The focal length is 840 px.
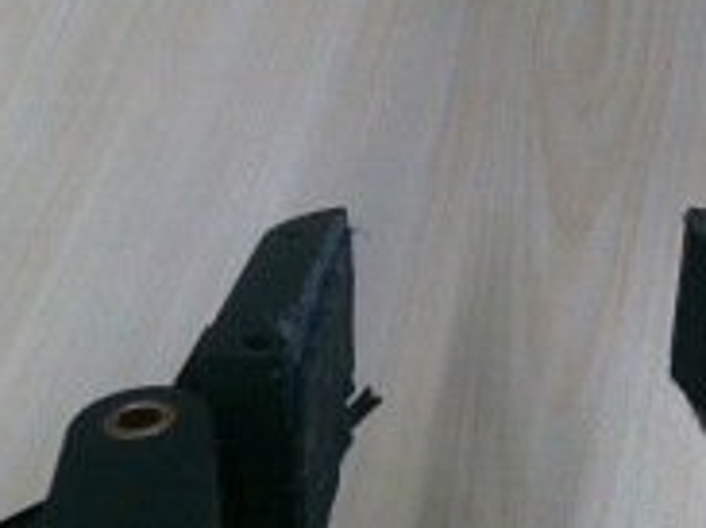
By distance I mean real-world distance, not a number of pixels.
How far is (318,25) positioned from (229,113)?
38mm

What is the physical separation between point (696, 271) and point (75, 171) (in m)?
0.163

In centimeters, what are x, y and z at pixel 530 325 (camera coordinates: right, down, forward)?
(3.9, 1.4, 18.2)

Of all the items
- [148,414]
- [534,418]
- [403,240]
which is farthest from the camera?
[403,240]

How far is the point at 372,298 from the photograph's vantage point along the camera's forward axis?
0.620 ft

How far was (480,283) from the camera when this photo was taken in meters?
0.189

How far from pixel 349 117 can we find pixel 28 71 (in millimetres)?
89

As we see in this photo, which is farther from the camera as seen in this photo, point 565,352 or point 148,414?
point 565,352

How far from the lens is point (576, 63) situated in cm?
21.9

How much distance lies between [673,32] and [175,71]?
137 mm

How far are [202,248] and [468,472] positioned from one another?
0.263 ft

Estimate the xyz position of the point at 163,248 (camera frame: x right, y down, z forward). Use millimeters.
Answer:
(-43, -4, 200)

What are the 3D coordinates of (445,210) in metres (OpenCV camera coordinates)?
(0.023, -0.013, 0.199)

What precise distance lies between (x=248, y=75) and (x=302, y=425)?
0.164 m

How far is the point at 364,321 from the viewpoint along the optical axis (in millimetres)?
187

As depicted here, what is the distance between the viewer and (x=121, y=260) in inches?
7.87

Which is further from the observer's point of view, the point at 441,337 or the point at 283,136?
the point at 283,136

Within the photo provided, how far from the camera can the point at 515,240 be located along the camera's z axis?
193 millimetres

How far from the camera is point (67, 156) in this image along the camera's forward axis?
8.53 inches

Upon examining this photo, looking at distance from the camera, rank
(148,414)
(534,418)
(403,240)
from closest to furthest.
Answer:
(148,414)
(534,418)
(403,240)

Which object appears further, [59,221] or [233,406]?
[59,221]

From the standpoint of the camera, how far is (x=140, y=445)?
68mm

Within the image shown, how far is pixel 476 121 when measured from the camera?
212mm
